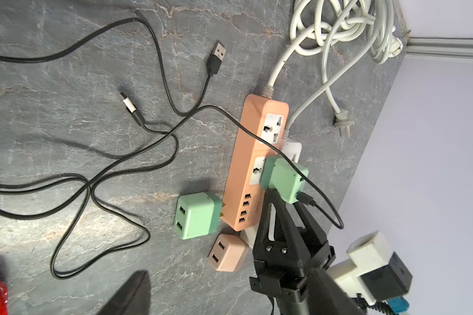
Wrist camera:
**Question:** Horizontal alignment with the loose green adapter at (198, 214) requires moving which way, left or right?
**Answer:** left

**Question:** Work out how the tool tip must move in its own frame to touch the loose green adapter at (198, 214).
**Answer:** left 0.028 metres / down 0.087 metres / forward 0.137 metres

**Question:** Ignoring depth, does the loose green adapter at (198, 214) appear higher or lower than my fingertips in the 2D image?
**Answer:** higher

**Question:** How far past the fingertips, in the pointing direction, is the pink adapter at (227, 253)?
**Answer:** 0.161 metres

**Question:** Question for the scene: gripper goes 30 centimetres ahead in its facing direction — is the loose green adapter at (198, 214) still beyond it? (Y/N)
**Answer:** N

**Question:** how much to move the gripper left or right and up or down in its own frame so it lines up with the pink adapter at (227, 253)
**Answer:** right 0.004 metres / down 0.171 metres

